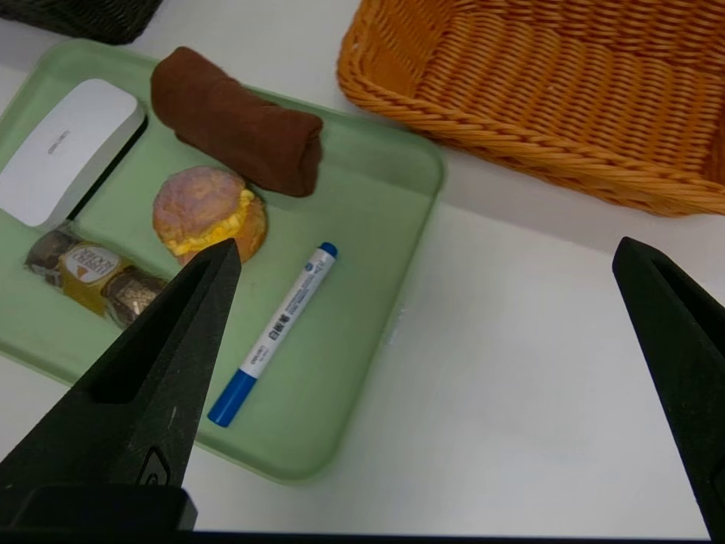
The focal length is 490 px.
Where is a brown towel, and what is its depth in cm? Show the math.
Pixel: (260, 137)
Edge pixels: (151, 78), (317, 167)
Size in the image = sqrt((317 - 151)^2 + (167 - 78)^2) = 188 px
Actual size ≈ 13.3 cm
Depth = focal length * actual size / size in the image = 490 * 13.3 / 188 = 34.7 cm
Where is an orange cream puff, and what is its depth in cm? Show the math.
Pixel: (209, 210)
Edge pixels: (153, 217), (264, 212)
Size in the image = sqrt((264 - 153)^2 + (217 - 212)^2) = 111 px
Actual size ≈ 7.4 cm
Depth = focal length * actual size / size in the image = 490 * 7.4 / 111 = 32.7 cm
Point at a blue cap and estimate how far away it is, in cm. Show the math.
Pixel: (229, 401)
Edge pixels: (215, 423), (248, 374)
Size in the image = sqrt((248 - 215)^2 + (423 - 374)^2) = 59 px
Actual size ≈ 3.8 cm
Depth = focal length * actual size / size in the image = 490 * 3.8 / 59 = 31.6 cm
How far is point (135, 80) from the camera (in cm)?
43.1
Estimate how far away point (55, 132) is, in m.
0.385
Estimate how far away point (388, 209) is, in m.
0.375
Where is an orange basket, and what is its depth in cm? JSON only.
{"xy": [659, 103], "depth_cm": 37.1}
